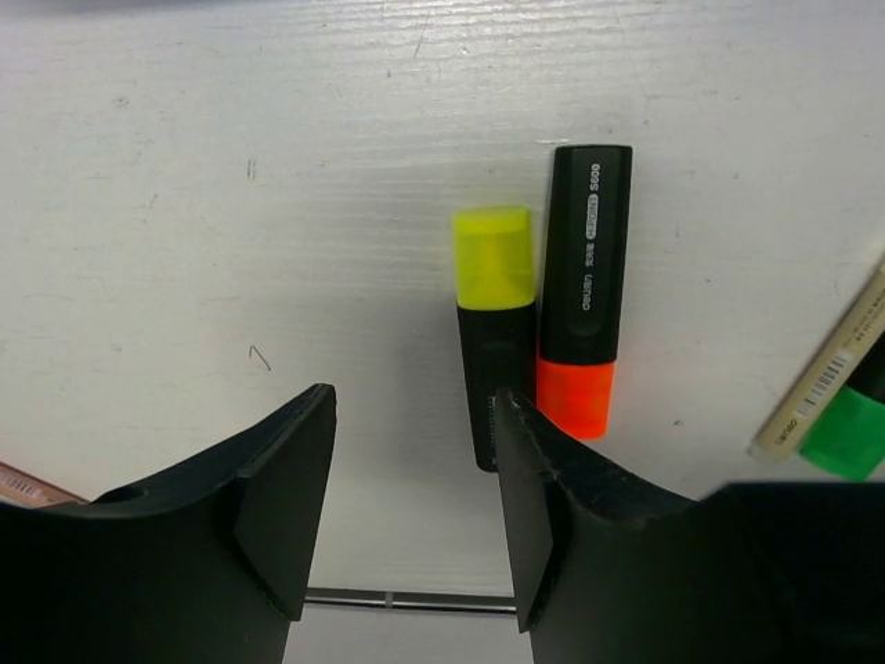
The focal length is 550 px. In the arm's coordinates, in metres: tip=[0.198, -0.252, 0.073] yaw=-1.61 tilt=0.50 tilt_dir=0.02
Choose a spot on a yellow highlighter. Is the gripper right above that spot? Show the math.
Yellow highlighter: at (492, 235)
Going straight down, the gripper lands at: (425, 320)
Gap right in the image ≈ 0.023 m
Gap up in the image ≈ 0.036 m
Image right, in the arm's axes = (cos(yaw), sin(yaw)) = (cos(-1.61), sin(-1.61)) = (-0.039, -0.999)
Image up, in the arm's axes = (-sin(yaw), cos(yaw)) = (0.999, -0.039)
Move = gap right * image right + gap up * image up = 0.023 * (-0.039, -0.999) + 0.036 * (0.999, -0.039) = (0.035, -0.024) m
Goal = tip + move = (0.198, -0.252) + (0.035, -0.024) = (0.233, -0.276) m
Length of the move = sqrt(0.035^2 + (-0.024)^2) = 0.042 m
Lined up (within 0.02 m)? 0.042 >= 0.02, so no
